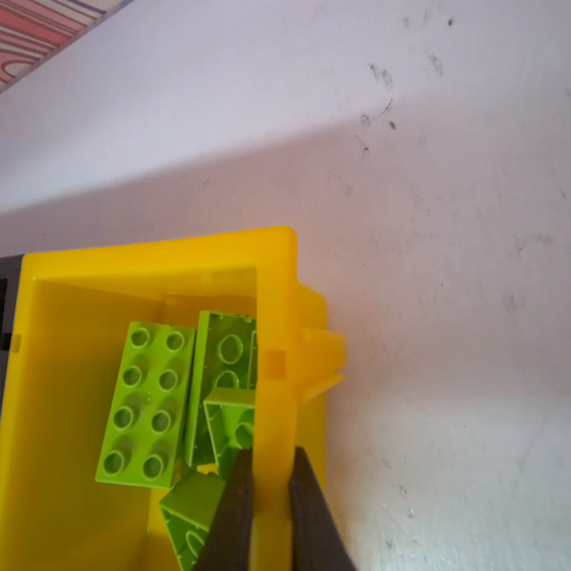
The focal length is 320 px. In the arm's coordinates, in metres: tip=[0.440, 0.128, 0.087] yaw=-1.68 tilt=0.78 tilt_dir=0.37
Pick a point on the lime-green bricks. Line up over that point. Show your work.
Lime-green bricks: at (147, 401)
Where the gripper would land: (318, 427)
Offset right in the picture ≈ -0.065 m
Offset up in the picture ≈ 0.012 m
Picture right, in the arm's axes = (cos(yaw), sin(yaw)) = (cos(-1.68), sin(-1.68)) = (-0.109, -0.994)
Picture up, in the arm's axes = (-sin(yaw), cos(yaw)) = (0.994, -0.109)
Move = offset right * picture right + offset up * picture up = -0.065 * (-0.109, -0.994) + 0.012 * (0.994, -0.109) = (0.019, 0.063) m
Goal = tip + move = (0.440, 0.128) + (0.019, 0.063) = (0.459, 0.191) m
Distance to move = sqrt(0.019^2 + 0.063^2) = 0.066 m
Lined up before the move (within 0.02 m)? 0.066 >= 0.02, so no
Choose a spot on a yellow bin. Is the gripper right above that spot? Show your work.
Yellow bin: at (147, 251)
Where the gripper would land: (318, 427)
Offset right in the picture ≈ -0.039 m
Offset up in the picture ≈ 0.063 m
Picture right, in the arm's axes = (cos(yaw), sin(yaw)) = (cos(-1.68), sin(-1.68)) = (-0.109, -0.994)
Picture up, in the arm's axes = (-sin(yaw), cos(yaw)) = (0.994, -0.109)
Move = offset right * picture right + offset up * picture up = -0.039 * (-0.109, -0.994) + 0.063 * (0.994, -0.109) = (0.067, 0.032) m
Goal = tip + move = (0.440, 0.128) + (0.067, 0.032) = (0.507, 0.160) m
Distance to move = sqrt(0.067^2 + 0.032^2) = 0.074 m
Lined up (within 0.02 m)? 0.074 >= 0.02, so no
